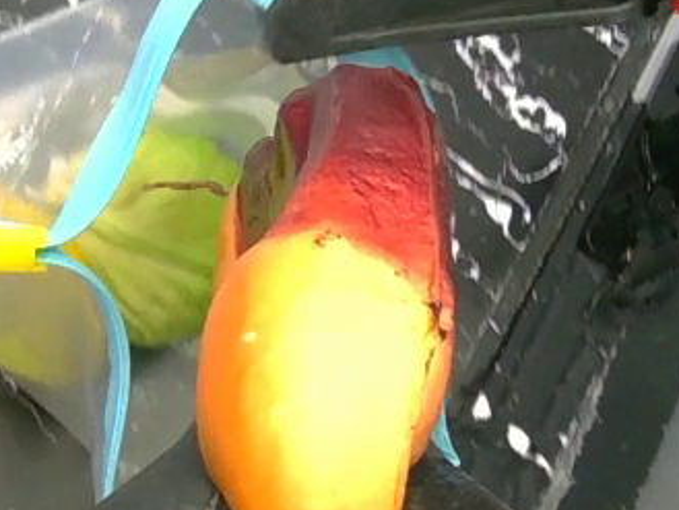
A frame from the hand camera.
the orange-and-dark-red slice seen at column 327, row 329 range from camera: 8.9 cm
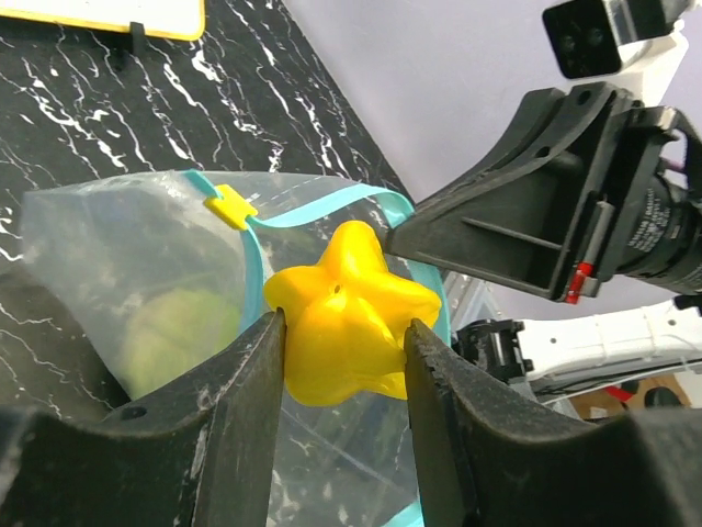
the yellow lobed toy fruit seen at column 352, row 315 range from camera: 12.8 cm
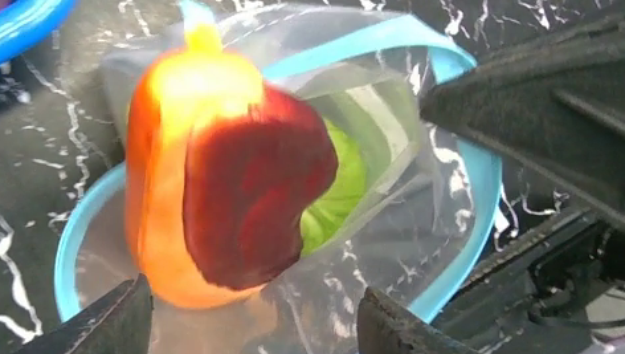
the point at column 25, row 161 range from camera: 35.6 cm
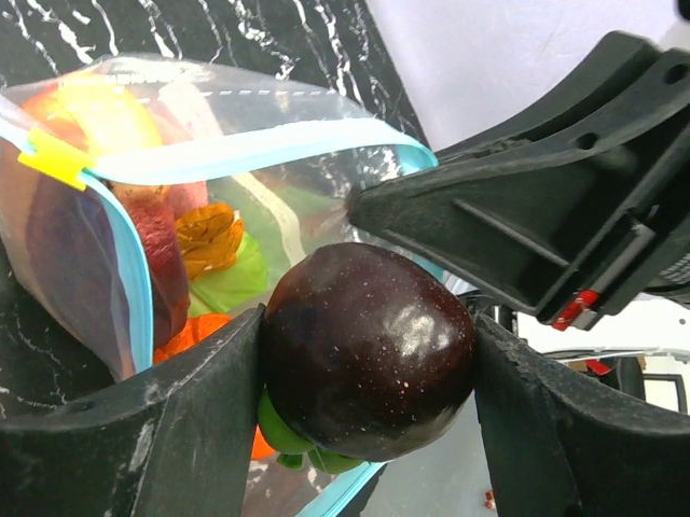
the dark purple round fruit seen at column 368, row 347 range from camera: 11.3 cm
